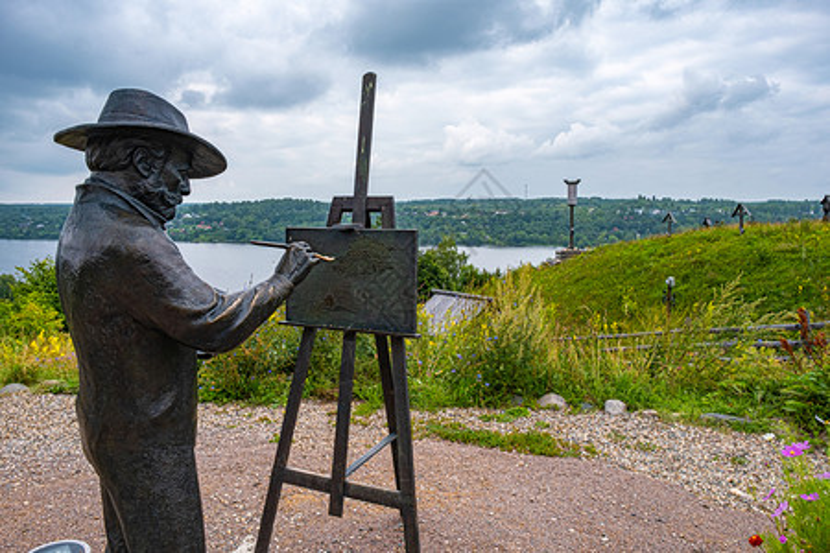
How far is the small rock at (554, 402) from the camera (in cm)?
604.3
